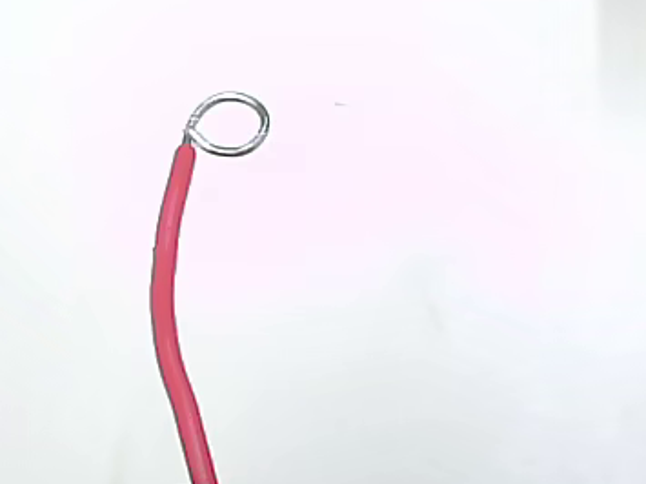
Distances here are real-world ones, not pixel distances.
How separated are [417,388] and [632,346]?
0.045 m

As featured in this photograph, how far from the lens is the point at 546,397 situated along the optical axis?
24.7 centimetres

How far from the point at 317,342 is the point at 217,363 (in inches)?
0.81

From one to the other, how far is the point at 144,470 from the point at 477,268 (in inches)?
3.14

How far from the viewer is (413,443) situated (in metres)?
0.244

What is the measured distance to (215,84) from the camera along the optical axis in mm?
283

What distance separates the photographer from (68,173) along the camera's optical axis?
27.3 cm

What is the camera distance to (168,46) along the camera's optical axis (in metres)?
0.288

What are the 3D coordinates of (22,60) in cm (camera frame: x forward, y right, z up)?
(28.8, -7.1, 4.3)

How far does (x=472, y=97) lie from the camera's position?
0.915ft

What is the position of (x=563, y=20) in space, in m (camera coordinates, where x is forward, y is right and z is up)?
(0.288, 0.056, 0.052)

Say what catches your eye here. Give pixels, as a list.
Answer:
- red wire [168,295]
- ring terminal [230,124]

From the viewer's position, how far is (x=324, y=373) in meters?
0.251

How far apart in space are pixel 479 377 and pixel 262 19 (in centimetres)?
10.0

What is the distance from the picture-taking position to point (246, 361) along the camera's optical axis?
253mm
